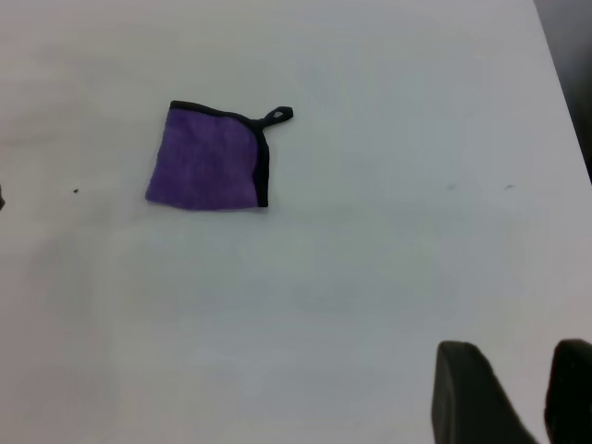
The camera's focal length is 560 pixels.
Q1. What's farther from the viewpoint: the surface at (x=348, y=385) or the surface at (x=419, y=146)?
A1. The surface at (x=419, y=146).

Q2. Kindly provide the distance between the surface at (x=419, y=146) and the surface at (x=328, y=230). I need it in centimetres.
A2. 14.3 centimetres.

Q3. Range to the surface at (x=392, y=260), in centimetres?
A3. 52.5 centimetres.

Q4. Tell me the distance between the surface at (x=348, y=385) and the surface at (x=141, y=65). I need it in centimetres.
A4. 42.0 centimetres.

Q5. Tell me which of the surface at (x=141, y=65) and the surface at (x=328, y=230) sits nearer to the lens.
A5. The surface at (x=328, y=230).

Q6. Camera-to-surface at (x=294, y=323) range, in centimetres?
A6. 49.2 centimetres.

